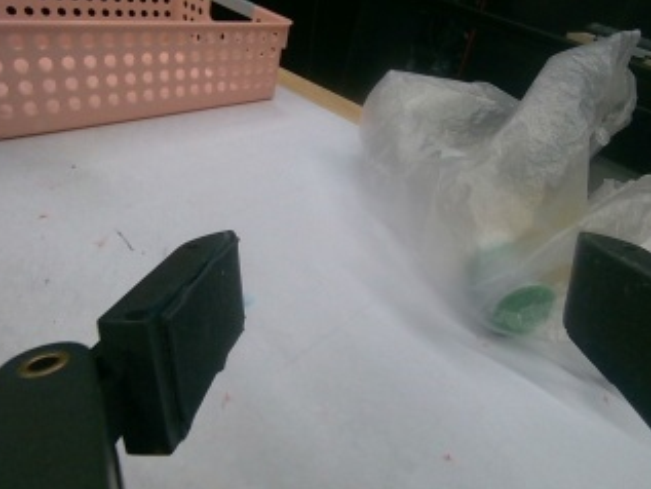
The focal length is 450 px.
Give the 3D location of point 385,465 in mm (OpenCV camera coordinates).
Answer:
(25, 94, 187)

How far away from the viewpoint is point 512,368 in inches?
9.46

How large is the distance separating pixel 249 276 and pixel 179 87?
23.9 centimetres

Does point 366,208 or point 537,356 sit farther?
point 366,208

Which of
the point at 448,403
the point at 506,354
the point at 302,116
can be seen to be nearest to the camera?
the point at 448,403

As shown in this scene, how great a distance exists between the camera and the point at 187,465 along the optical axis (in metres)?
0.178

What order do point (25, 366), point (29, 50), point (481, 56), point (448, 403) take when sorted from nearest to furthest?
1. point (25, 366)
2. point (448, 403)
3. point (29, 50)
4. point (481, 56)

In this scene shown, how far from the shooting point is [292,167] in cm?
38.9

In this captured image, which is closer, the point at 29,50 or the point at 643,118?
the point at 29,50

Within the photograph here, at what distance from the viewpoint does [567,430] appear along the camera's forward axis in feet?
0.697

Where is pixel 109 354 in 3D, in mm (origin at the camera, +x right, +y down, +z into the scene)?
(-32, 16, 69)

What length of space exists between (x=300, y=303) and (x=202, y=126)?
239 millimetres

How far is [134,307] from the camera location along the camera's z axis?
7.1cm

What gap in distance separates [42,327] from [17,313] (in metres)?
0.016

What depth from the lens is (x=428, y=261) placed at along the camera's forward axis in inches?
11.58

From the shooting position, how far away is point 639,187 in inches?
9.82

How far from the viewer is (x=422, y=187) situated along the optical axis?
28.8 cm

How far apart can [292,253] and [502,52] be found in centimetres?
175.6

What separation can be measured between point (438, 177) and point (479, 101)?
5.28 inches

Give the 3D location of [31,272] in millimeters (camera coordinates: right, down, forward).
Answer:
(-152, 14, 248)

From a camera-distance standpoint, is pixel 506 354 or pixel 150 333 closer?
pixel 150 333

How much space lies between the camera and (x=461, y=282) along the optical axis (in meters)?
0.261

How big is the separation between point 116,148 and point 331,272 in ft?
0.682
